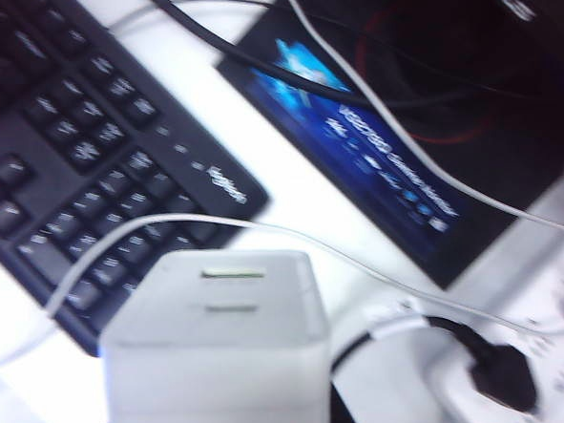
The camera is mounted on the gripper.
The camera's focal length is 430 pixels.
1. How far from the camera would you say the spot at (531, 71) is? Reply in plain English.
Along the camera's viewing axis, the spot at (531, 71) is 26.9 centimeters out.
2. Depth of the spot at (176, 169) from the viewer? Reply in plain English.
The camera sees the spot at (176, 169) at a depth of 28.2 centimeters.
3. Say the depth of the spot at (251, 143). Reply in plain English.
Judging by eye, the spot at (251, 143) is 31.6 centimeters from the camera.
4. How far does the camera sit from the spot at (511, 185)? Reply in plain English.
The estimated depth of the spot at (511, 185) from the camera is 34.2 centimeters.
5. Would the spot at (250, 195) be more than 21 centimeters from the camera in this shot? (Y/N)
Y
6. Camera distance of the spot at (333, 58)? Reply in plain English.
The camera is separated from the spot at (333, 58) by 33.5 centimeters.
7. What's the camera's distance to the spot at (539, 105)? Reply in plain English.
The camera is separated from the spot at (539, 105) by 36.2 centimeters.
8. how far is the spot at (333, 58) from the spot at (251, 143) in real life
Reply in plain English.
distance from the spot at (251, 143) to the spot at (333, 58) is roughly 9.5 centimeters
